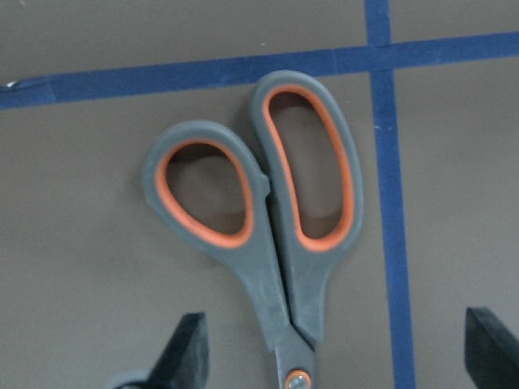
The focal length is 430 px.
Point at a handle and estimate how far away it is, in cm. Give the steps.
Location: (310, 257)
Opposite edges: (276, 211), (362, 193)
Apparent span = sqrt((362 - 276)^2 + (211 - 193)^2) = 88 px
True span: about 3.6 cm
Distance = focal length * true span / apparent span = 430 * 3.6 / 88 = 17.6 cm
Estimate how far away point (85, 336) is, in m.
0.16
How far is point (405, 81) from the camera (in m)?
0.17
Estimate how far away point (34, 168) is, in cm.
15.3
